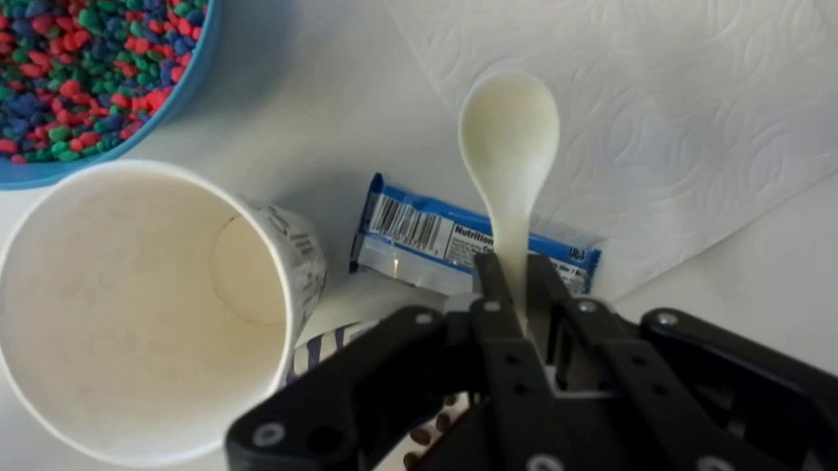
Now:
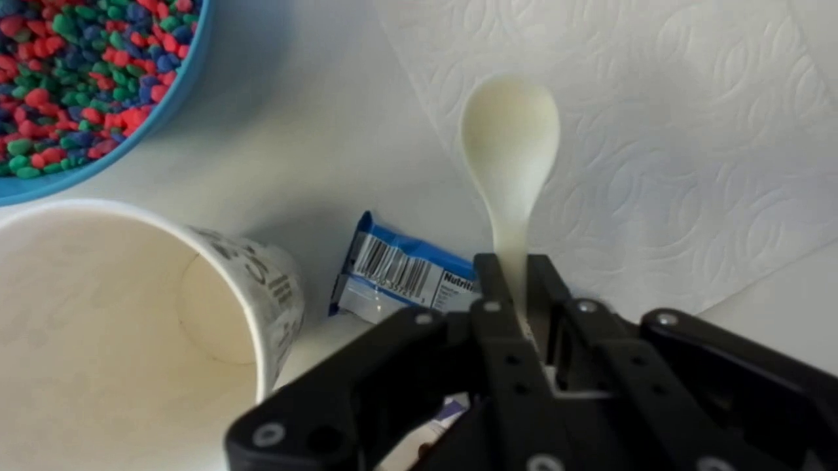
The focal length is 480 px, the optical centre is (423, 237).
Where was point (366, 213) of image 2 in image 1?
[377, 175]
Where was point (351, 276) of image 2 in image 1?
[367, 234]
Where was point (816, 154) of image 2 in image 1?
[816, 85]
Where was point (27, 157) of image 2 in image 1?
[67, 142]
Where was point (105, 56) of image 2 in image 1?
[127, 45]
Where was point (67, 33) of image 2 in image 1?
[92, 26]
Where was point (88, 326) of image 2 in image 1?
[134, 285]
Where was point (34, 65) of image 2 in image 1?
[65, 58]
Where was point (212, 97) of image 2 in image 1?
[227, 76]
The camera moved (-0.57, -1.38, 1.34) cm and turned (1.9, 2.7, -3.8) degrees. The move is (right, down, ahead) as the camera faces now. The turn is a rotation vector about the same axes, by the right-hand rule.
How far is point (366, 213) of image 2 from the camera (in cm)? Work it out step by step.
Match in image 1: (377, 175)
Lens distortion: small
With the camera's turn undone = (377, 175) rotated by (-1.9, -2.7, 3.8) degrees = (358, 187)
Shift in y = 187 - 213 = -26 px
Pixels from centre = 187 - 237 = -50 px
Depth = (focal length * move down - pixels from centre * move ahead) / shift = (480 * (-1.38) - (-50) * 1.34) / (-26) = (-662.4 - (-67)) / (-26) = -595.4 / (-26) = 22.9 cm
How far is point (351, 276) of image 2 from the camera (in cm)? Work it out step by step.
Match in image 1: (367, 234)
Lens distortion: small
With the camera's turn undone = (367, 234) rotated by (-1.9, -2.7, 3.8) degrees = (344, 245)
Shift in y = 245 - 276 = -31 px
Pixels from centre = 245 - 237 = 8 px
Depth = (focal length * move down - pixels from centre * move ahead) / shift = (480 * (-1.38) - 8 * 1.34) / (-31) = (-662.4 - 10.72) / (-31) = -673.12 / (-31) = 21.7 cm
